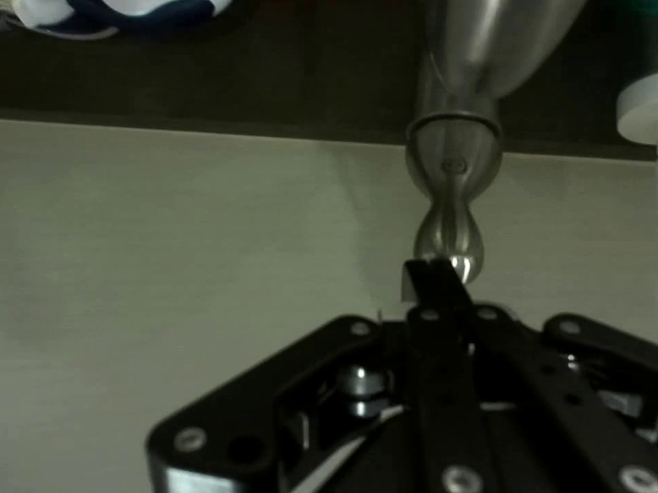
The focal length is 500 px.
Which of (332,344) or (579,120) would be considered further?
(579,120)

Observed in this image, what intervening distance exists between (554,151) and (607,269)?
0.317ft

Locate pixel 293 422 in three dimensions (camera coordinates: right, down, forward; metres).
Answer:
(-0.007, 0.035, 0.101)

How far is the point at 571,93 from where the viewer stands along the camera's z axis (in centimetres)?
33.4

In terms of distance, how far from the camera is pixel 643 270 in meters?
0.364

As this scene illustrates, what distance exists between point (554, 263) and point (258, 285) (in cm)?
23.4

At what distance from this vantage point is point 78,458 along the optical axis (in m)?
0.449

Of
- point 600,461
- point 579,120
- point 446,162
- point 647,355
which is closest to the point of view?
point 600,461

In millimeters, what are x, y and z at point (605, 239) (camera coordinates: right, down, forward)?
(203, -5, 364)

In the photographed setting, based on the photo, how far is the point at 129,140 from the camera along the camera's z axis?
421 mm

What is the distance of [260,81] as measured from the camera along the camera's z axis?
15.04 inches

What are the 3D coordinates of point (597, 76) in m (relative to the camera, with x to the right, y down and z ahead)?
(0.178, -0.113, 0.331)

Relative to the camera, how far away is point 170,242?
0.427 meters

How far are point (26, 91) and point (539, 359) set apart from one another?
449 mm

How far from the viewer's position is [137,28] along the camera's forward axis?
1.160 feet

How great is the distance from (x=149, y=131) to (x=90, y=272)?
13.4 cm

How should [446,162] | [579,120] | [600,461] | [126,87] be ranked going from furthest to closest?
[126,87] → [579,120] → [446,162] → [600,461]

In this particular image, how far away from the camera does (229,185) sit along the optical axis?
412 millimetres

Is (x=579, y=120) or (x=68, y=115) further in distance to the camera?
(x=68, y=115)

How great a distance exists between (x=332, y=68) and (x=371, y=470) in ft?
1.100

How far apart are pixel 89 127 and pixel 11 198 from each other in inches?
3.80

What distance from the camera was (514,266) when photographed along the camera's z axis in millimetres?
378

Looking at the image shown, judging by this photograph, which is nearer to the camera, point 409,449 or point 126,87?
point 409,449
